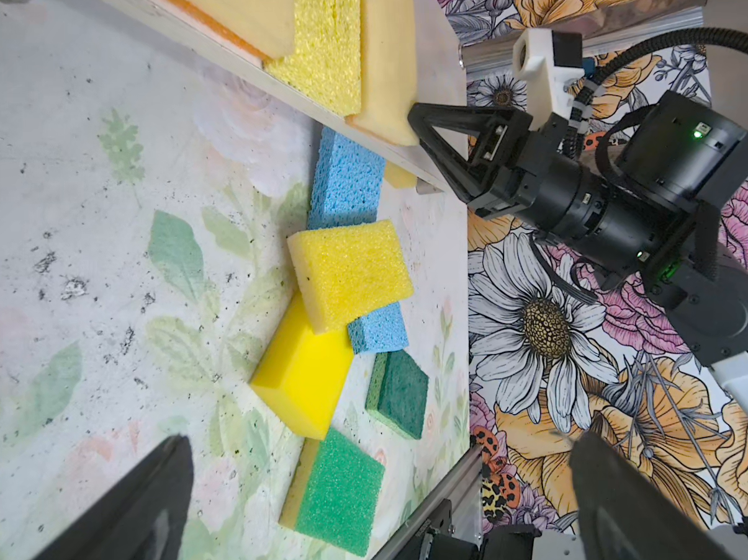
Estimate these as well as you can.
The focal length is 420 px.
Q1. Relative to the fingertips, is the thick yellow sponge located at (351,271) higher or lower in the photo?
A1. In the photo, the thick yellow sponge located at (351,271) appears higher than the fingertips.

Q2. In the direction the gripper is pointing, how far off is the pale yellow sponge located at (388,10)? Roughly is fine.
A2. Something like 28 centimeters.

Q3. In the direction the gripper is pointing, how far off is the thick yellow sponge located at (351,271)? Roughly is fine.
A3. Something like 21 centimeters.

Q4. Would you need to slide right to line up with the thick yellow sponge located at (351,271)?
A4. No.

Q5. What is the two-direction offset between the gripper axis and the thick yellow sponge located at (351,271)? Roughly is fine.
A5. Shift 3 centimeters left and 9 centimeters down.

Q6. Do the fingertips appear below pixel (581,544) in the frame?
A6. No.

